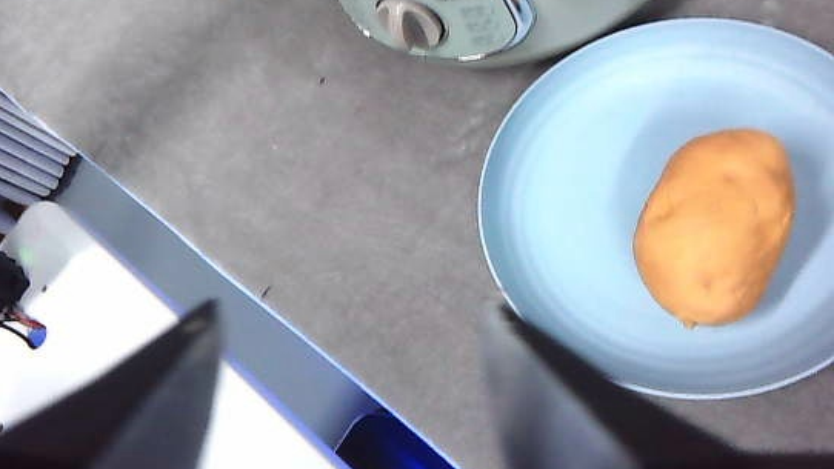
> How long does the potato measure from end to end?
9.3cm
> Compute the depth of the potato in camera coordinates.
30.5cm
